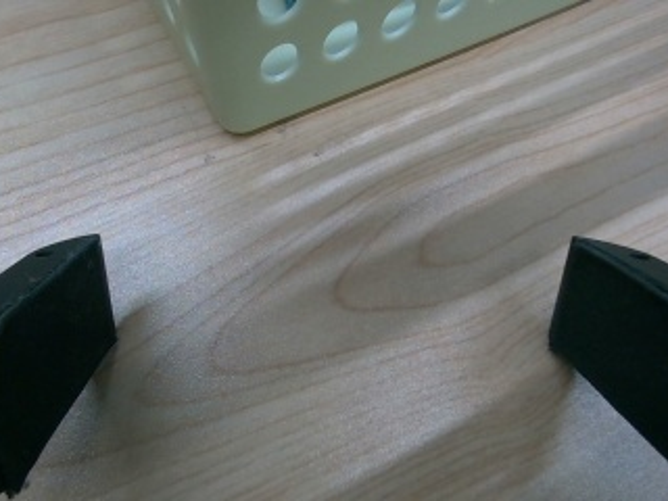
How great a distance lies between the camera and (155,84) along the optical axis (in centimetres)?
12.3

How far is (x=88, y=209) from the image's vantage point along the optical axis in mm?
106

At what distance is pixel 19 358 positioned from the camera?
58 millimetres

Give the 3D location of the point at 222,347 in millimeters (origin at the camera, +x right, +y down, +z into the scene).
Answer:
(-24, 21, 96)

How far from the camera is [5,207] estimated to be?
0.105m

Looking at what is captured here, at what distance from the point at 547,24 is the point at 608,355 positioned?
0.110m

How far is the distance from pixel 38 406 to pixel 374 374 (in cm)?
6.2

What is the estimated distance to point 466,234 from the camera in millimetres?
112

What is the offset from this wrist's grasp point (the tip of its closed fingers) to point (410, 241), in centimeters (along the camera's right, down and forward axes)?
(1.8, -0.4, -0.2)

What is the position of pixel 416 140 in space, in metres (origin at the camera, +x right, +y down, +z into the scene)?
(0.021, -0.029, 0.122)

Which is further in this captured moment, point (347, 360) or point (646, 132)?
point (646, 132)

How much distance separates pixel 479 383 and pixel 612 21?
0.121m

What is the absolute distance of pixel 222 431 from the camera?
89 mm

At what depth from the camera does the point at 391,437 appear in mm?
92

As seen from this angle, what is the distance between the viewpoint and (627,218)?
118 mm

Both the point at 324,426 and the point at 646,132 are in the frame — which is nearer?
the point at 324,426

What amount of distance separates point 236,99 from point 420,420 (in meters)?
0.082

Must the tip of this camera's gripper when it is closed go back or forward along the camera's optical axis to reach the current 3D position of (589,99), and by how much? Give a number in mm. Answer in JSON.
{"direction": "forward", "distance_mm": 20}

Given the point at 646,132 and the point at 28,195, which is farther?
the point at 646,132

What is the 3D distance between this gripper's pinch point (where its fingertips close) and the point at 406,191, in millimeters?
25

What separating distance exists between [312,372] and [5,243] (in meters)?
0.079

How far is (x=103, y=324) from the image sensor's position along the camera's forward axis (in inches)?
3.15

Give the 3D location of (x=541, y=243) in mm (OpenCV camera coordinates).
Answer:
(49, -2, 113)

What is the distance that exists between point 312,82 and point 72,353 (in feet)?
0.265

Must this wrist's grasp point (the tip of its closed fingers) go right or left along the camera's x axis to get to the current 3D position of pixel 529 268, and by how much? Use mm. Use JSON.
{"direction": "right", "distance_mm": 45}
